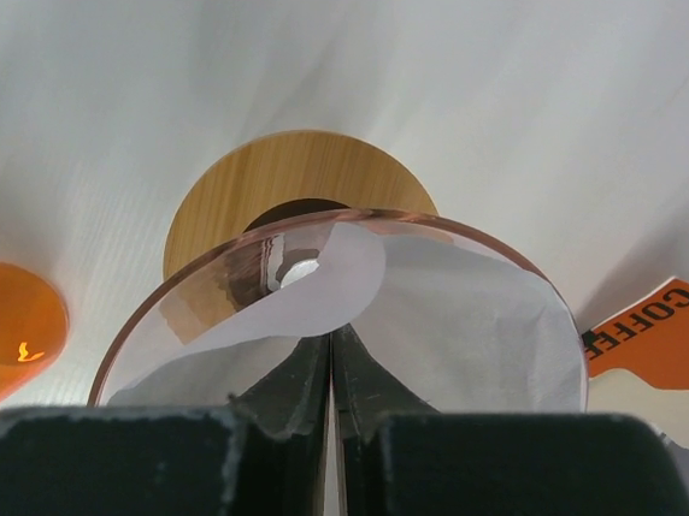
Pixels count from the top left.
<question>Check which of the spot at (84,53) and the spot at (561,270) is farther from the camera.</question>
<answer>The spot at (561,270).</answer>
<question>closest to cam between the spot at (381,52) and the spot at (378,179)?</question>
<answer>The spot at (378,179).</answer>
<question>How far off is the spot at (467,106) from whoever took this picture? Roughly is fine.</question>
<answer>13 in.</answer>
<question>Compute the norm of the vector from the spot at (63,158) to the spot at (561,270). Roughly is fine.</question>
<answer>15 in.</answer>
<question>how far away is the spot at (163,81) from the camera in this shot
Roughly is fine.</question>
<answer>12 in.</answer>
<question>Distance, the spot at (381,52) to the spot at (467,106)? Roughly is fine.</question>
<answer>3 in.</answer>
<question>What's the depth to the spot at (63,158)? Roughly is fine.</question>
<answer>12 in.</answer>
